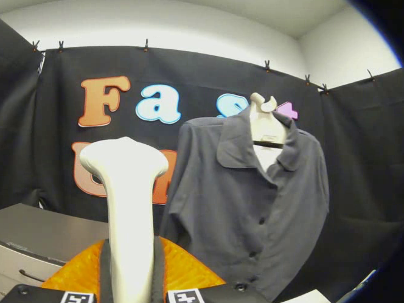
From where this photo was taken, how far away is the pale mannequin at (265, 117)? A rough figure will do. 0.48 m
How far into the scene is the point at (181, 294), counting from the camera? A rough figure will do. 0.06 m
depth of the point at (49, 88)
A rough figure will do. 0.81 m
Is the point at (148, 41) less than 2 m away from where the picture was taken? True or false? true
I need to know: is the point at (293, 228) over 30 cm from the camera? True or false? true
